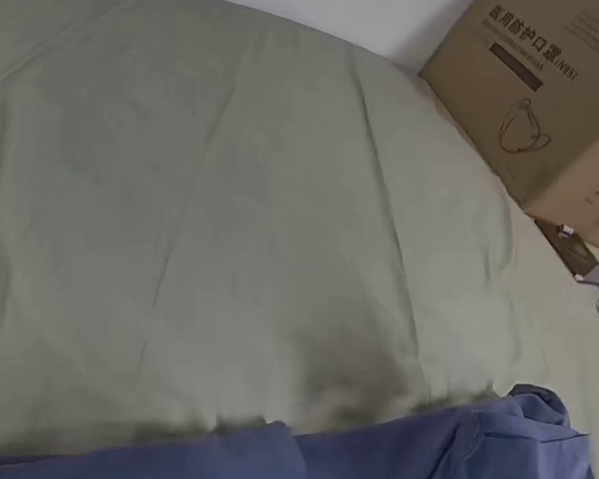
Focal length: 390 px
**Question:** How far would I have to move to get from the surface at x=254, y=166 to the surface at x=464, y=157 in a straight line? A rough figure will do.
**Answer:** 20 inches

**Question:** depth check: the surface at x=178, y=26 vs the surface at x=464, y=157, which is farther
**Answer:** the surface at x=464, y=157

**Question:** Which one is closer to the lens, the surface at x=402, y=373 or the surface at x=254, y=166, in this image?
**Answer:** the surface at x=402, y=373

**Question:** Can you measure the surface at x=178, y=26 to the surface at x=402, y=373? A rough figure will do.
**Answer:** 26 inches

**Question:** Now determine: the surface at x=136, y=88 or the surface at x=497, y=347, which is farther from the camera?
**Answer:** the surface at x=136, y=88

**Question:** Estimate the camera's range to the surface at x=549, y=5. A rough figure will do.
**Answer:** 28 inches

